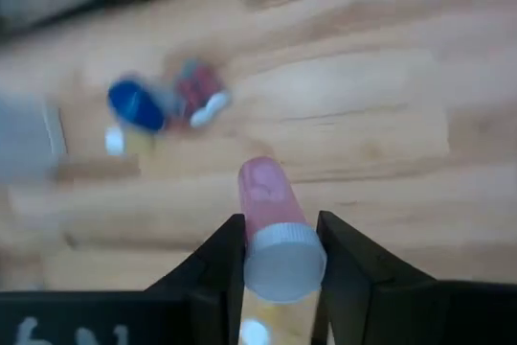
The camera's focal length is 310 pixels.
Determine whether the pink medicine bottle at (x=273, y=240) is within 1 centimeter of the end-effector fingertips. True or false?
false
